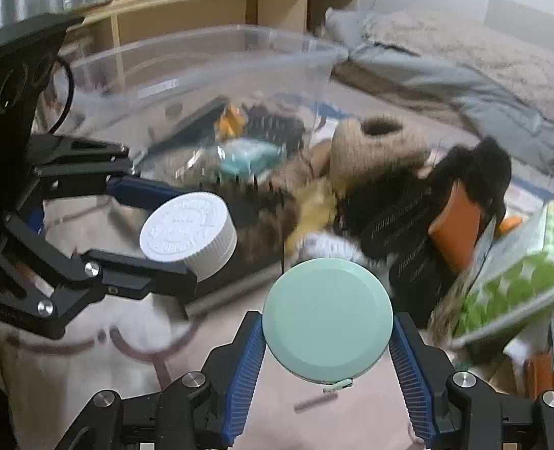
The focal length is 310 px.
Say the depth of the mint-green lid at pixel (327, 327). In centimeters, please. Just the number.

10.4

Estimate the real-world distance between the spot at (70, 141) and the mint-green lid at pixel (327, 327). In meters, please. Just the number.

0.192

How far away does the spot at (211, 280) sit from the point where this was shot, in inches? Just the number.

10.8

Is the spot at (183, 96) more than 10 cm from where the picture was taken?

yep

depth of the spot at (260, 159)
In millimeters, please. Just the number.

466

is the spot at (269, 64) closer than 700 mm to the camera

yep

